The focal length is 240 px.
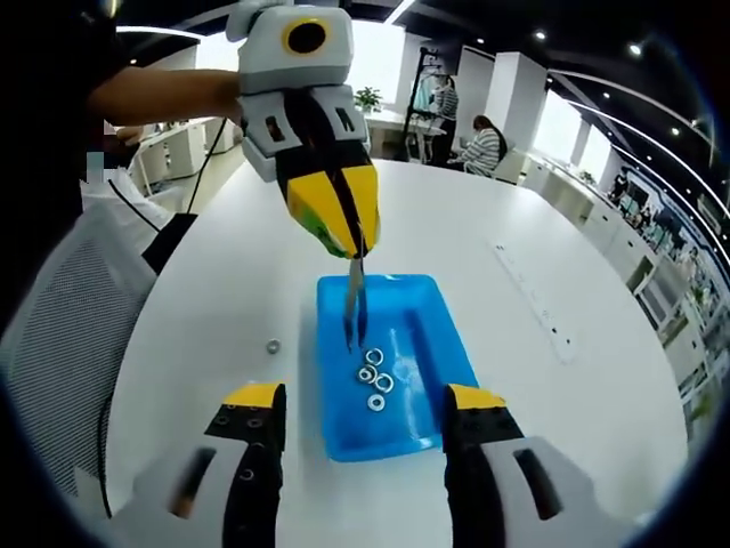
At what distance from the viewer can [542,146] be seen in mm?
3106

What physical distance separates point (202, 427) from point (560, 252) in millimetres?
755

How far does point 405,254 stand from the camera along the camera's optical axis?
0.367 meters

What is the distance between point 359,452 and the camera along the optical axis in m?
0.126

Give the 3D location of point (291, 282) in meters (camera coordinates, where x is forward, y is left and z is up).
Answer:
(0.296, 0.095, -0.004)

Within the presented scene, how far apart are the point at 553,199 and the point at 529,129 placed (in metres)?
1.796

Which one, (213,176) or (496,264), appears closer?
(496,264)

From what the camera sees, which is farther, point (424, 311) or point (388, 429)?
point (424, 311)

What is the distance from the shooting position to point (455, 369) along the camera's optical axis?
0.195m

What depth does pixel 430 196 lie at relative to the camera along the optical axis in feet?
1.806

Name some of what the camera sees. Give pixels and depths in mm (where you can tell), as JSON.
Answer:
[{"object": "washers", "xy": [375, 383], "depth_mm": 211}, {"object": "tweezers", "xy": [356, 301]}, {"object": "loose washer", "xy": [272, 346], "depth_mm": 228}]

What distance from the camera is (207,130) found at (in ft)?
8.762

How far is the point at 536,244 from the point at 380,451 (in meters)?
0.562

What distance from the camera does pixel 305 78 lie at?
4.53 inches

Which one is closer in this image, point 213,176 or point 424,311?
point 424,311

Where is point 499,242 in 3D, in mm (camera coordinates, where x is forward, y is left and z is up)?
(441, -274, 76)

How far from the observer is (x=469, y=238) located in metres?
0.434

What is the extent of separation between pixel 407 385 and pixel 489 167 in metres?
2.109
